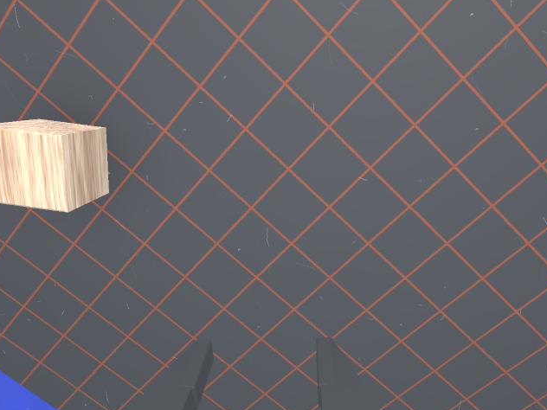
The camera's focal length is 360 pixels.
Tell me: the cube located at [46, 163] or the point at [470, 297], which is nearer the camera? cube located at [46, 163]
Tell me if the point at [442, 38] is farther away than the point at [223, 162]. (yes/no) No.
quick q: the point at [363, 335] farther from cam than the point at [524, 182]? (yes/no) Yes.
How far is the point at [322, 171] from me, looking through this camera in mm? Just the number. 205
Say the depth of the point at [274, 51]. I need it in mm. Just the number. 190
